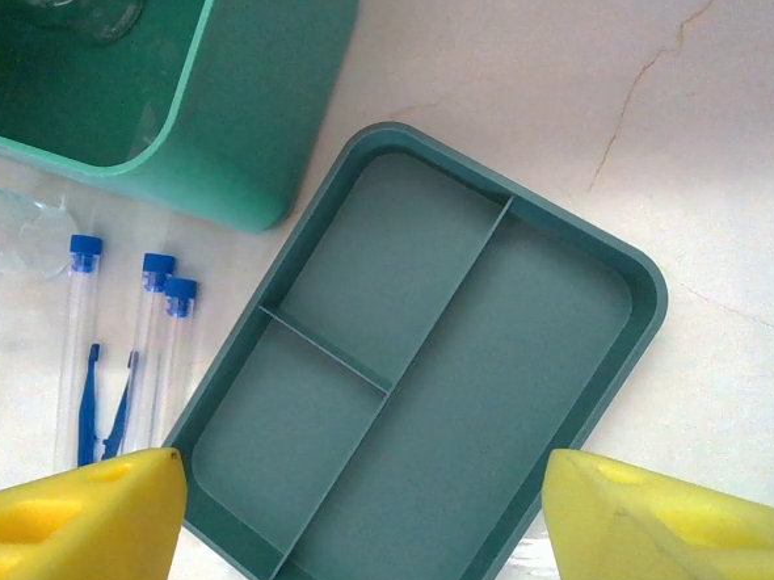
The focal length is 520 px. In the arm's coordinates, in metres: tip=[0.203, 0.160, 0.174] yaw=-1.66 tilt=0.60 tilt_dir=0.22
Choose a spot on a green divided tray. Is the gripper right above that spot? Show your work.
Green divided tray: pixel (441, 332)
Going straight down, the gripper lands at: (428, 395)
Gap right in the picture ≈ 0.006 m
Gap up in the picture ≈ 0.030 m
Picture right, in the arm's axes = (cos(yaw), sin(yaw)) = (cos(-1.66), sin(-1.66)) = (-0.089, -0.996)
Picture up, in the arm's axes = (-sin(yaw), cos(yaw)) = (0.996, -0.089)
Move = gap right × picture right + gap up × picture up = 0.006 × (-0.089, -0.996) + 0.030 × (0.996, -0.089) = (0.029, -0.009) m
Target = tip + move = (0.203, 0.160) + (0.029, -0.009) = (0.232, 0.151) m
Distance to move = √(0.029² + (-0.009)²) = 0.030 m
Lined up (within 0.02 m)? 0.030 ≥ 0.02, so no
